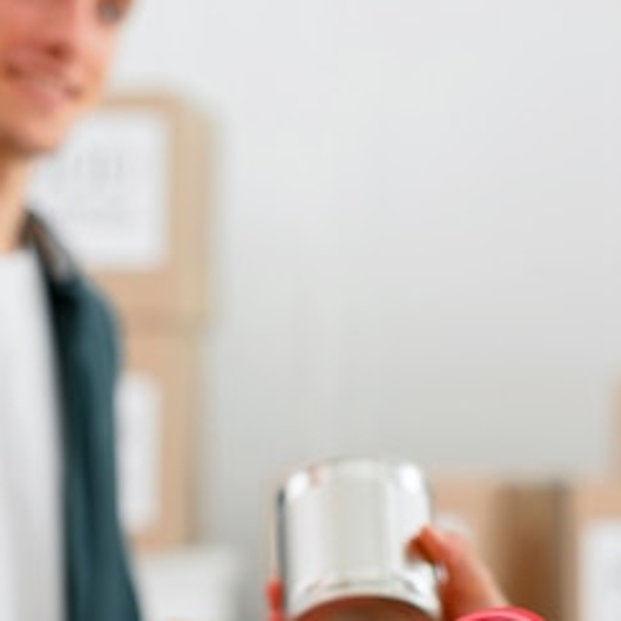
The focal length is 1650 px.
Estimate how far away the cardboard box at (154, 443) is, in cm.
258.4
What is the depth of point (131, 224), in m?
2.580
